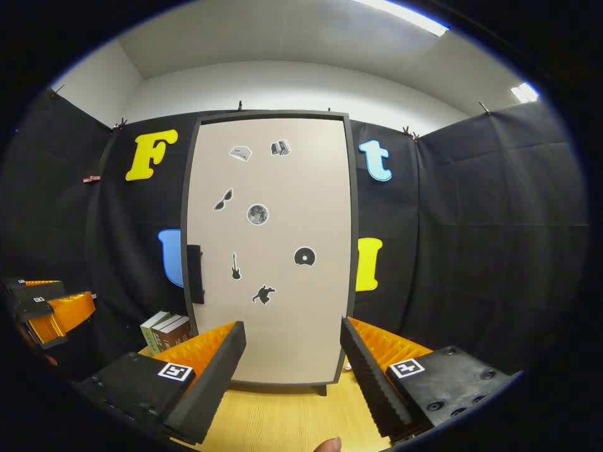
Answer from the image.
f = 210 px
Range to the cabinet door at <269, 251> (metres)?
0.360 metres
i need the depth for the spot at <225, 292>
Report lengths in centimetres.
35.0 centimetres
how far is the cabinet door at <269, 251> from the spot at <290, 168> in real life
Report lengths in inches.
7.2 inches
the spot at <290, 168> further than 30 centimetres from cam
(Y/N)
Y
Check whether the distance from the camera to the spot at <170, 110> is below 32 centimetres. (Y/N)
N
